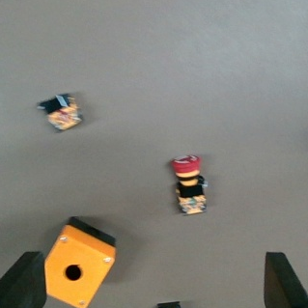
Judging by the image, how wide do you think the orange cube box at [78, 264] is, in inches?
About 2.9 inches.
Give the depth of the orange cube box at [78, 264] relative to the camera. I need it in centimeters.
That's 45.7 centimeters.
